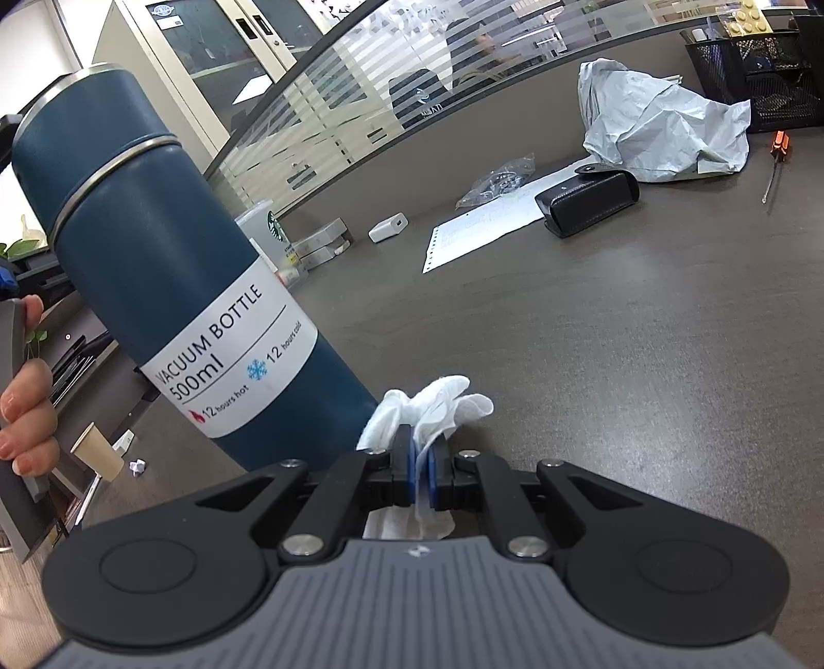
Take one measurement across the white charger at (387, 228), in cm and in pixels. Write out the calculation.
True span: about 6.3 cm
Opposite edges: (370, 237), (407, 219)
Span in the image = sqrt((407 - 370)^2 + (237 - 219)^2) = 41 px
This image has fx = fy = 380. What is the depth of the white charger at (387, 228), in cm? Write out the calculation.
Distance = focal length * true span / span in the image = 380 * 6.3 / 41 = 58.4 cm
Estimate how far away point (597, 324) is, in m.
0.178
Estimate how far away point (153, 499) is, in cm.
31.3
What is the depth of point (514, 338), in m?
0.209
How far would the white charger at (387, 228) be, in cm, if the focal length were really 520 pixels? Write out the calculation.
Distance = focal length * true span / span in the image = 520 * 6.3 / 41 = 79.9 cm
